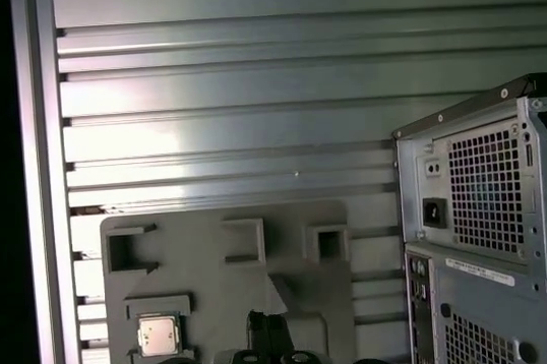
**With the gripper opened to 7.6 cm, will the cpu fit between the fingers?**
yes

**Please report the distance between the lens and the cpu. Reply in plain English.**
Depth: 34.1 cm.

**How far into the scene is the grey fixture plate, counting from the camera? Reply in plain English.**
Roughly 35.5 cm.

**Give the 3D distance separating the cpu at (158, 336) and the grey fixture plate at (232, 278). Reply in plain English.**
That's roughly 7.9 cm.

